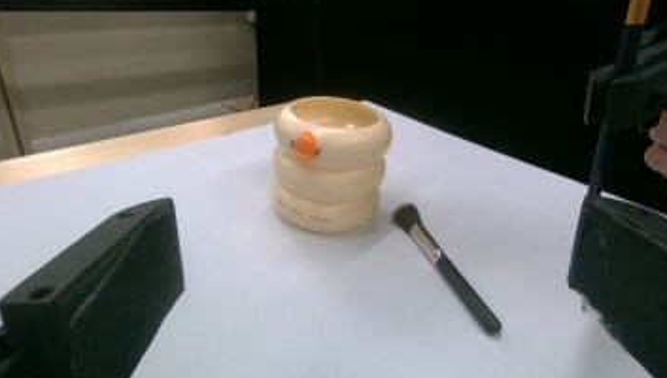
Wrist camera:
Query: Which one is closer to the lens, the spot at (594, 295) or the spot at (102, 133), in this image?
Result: The spot at (594, 295) is the nearer one.
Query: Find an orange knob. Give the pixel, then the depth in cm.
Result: (307, 146), 31.8 cm
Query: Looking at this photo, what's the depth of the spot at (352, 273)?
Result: It's roughly 32.6 cm from the lens.
